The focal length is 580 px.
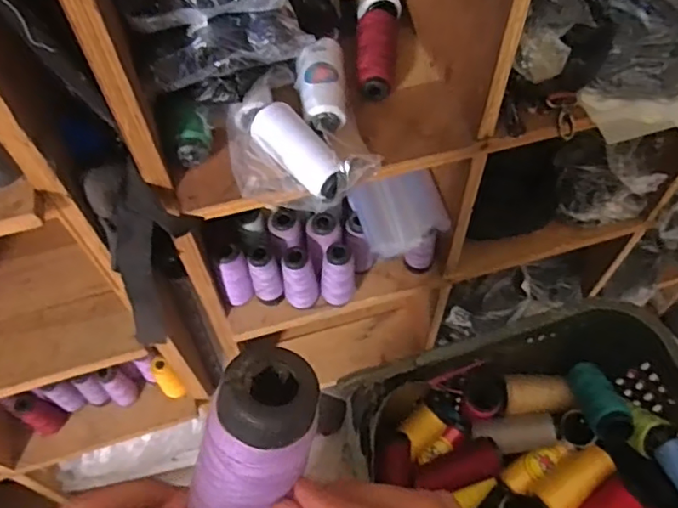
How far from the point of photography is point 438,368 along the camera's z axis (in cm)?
65.3

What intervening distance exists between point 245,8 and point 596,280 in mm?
823

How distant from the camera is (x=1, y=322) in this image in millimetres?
839

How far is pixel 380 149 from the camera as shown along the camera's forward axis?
618 mm

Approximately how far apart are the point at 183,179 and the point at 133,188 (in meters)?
0.048

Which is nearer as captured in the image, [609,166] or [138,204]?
[138,204]

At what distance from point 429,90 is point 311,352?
65.4 cm

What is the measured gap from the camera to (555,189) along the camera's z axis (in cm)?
82.4

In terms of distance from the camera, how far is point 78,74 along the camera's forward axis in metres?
0.492

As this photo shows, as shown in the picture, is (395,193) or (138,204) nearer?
(138,204)

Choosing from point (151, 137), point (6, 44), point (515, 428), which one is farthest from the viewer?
point (515, 428)

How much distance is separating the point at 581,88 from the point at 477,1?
0.169 meters

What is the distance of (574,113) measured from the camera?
632 millimetres

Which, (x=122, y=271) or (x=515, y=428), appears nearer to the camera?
(x=122, y=271)

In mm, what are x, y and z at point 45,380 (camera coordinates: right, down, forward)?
(-395, 169, 800)

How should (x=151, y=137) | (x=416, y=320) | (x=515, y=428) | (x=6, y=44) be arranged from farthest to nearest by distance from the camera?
(x=416, y=320)
(x=515, y=428)
(x=151, y=137)
(x=6, y=44)

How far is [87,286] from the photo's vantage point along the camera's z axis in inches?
34.89

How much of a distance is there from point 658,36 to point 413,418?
52.2cm

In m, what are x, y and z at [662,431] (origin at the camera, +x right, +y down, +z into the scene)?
(0.369, 0.203, 0.662)

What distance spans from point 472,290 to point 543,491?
0.376 meters

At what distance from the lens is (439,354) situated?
643mm

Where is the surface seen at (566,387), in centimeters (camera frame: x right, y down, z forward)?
(29.0, 17.0, 74.2)

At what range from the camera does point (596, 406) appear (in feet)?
2.228
